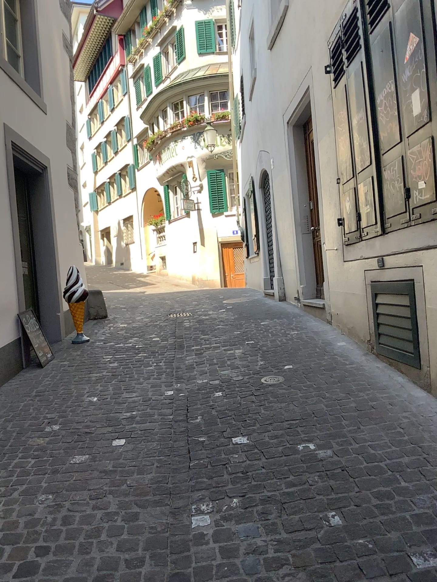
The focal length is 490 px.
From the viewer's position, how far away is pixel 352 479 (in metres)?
2.37

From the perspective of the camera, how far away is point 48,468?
9.07ft

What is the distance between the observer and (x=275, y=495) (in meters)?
2.32

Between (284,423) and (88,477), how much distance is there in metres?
1.24

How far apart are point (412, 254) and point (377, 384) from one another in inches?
38.9

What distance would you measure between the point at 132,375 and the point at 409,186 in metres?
2.79

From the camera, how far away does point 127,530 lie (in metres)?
2.16

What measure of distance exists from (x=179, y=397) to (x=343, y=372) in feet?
4.39

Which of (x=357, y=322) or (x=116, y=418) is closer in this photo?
(x=116, y=418)

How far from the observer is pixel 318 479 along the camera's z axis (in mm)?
2410

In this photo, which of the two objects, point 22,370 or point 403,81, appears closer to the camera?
point 403,81

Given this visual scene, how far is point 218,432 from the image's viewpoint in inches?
122

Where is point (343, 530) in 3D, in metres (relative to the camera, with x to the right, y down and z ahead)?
(0.52, 1.00, 2.02)

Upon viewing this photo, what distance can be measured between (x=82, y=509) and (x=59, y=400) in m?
1.65

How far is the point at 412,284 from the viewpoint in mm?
3387

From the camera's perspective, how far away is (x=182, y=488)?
8.10 feet

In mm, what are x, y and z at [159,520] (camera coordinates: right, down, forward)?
(-273, 1054, 2215)

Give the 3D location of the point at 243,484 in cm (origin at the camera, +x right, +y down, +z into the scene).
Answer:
(12, 99, 246)

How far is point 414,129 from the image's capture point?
10.4 feet

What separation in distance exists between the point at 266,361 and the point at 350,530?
2516 mm
